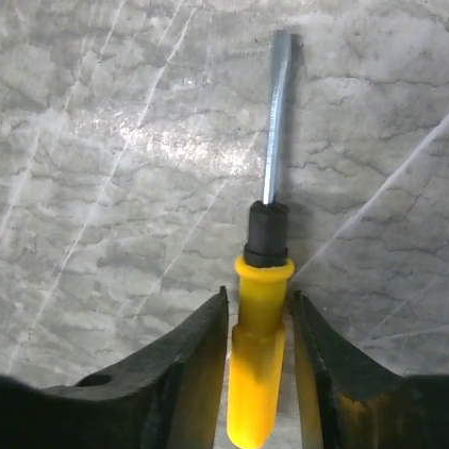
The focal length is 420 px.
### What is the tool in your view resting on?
The screwdriver is resting on a grey, marbled surface.

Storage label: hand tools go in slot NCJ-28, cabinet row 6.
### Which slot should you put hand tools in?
slot NCJ-28

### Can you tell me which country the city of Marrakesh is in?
Marrakesh is in Morocco.

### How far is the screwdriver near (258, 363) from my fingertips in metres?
0.020 m

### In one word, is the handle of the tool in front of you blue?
Yellow

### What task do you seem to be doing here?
picking up a screwdriver

